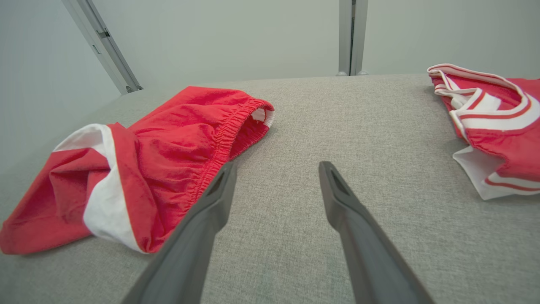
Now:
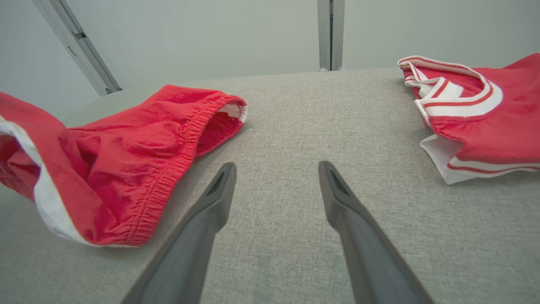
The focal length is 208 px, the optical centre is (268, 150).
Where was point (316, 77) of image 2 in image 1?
[339, 82]
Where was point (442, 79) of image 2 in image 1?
[478, 90]
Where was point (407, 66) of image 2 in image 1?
[437, 74]
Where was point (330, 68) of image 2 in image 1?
[349, 72]
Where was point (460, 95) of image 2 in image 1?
[498, 108]
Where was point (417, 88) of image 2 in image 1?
[449, 97]
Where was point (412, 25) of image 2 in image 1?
[437, 30]
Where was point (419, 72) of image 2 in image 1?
[450, 81]
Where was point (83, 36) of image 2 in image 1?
[107, 35]
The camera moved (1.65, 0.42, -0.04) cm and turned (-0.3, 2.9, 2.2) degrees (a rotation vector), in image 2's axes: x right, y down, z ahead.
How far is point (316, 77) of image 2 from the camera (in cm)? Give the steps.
Match in image 1: (339, 82)
Lens distortion: small
Without the rotation = (339, 82) rotated by (0.3, -2.9, -2.2) degrees = (325, 79)
Parallax in x = 325 - 316 = 9 px, too small to triangulate
Depth by eye ≈ 36.4 cm
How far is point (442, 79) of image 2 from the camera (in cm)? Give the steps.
Match in image 1: (478, 90)
Lens distortion: too large to triangulate
Depth by eye ≈ 18.6 cm
